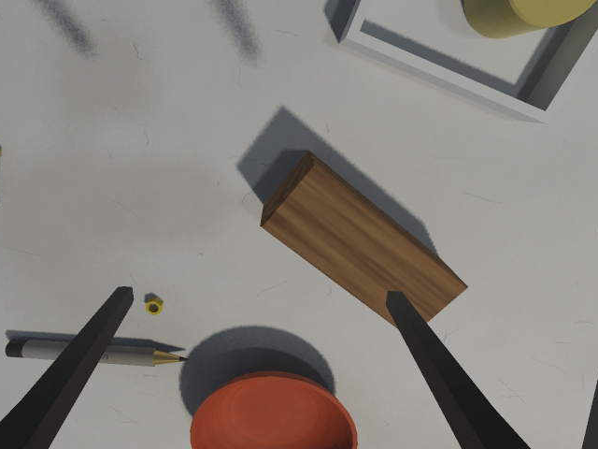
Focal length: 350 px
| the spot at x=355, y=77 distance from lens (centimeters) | 18 |
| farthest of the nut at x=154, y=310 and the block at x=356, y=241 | nut |
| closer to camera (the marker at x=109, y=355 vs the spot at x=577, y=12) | spot at x=577, y=12 |
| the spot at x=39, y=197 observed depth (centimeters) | 19 |
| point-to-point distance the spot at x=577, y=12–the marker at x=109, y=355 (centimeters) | 29 |
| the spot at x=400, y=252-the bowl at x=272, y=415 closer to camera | spot at x=400, y=252 |
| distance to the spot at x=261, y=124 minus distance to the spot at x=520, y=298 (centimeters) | -5 |
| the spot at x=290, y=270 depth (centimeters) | 22 |
